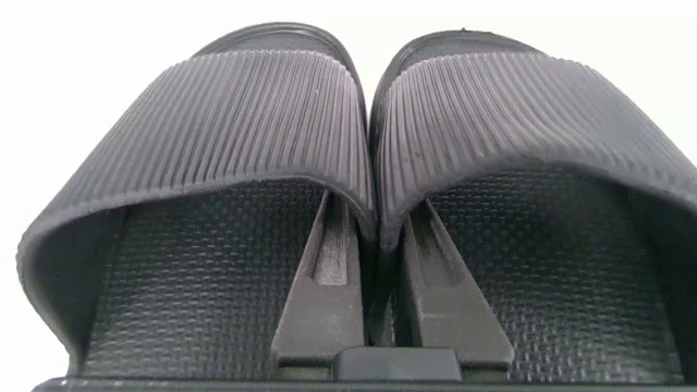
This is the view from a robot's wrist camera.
**Question:** Length of the straight line joining the spot at (34, 200) and the spot at (651, 102)?
(a) 52.6 cm (b) 35.1 cm (c) 78.8 cm
**Answer:** b

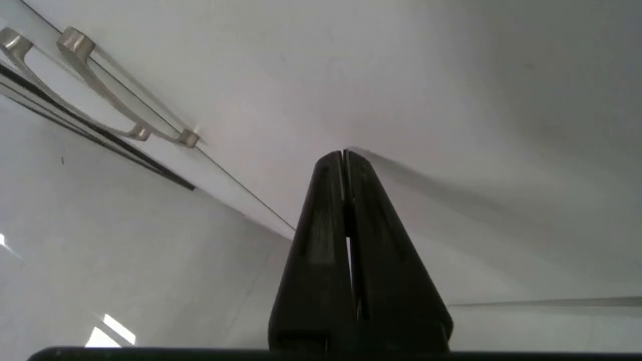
**Question:** Length of the straight line joining the spot at (233, 335) and the spot at (98, 316)?
(a) 26.7 cm (b) 45.4 cm (c) 15.7 cm
**Answer:** b

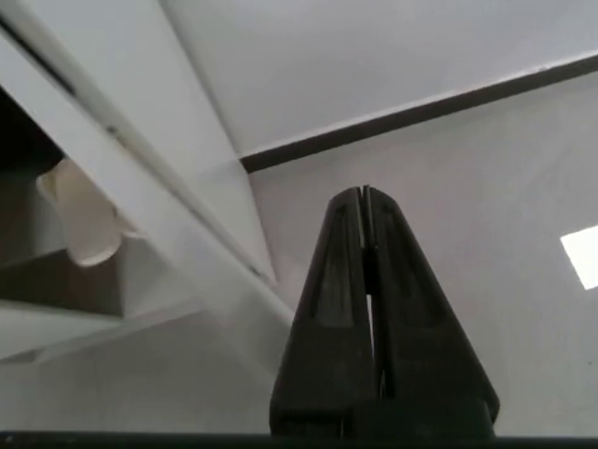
**Question:** Length of the straight line joining the spot at (166, 422) and the spot at (247, 412)?
(a) 38.4 cm (b) 17.5 cm (c) 8.0 cm
**Answer:** b

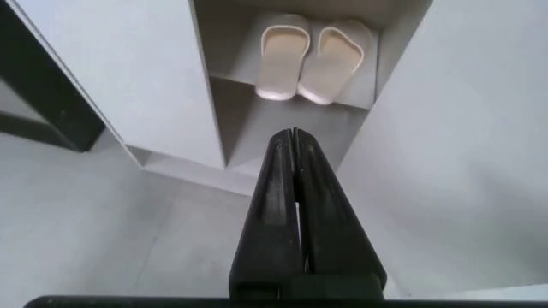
**Question:** Length of the straight line joining the spot at (160, 159) and the spot at (228, 22)?
(a) 46.6 cm (b) 68.5 cm
**Answer:** a

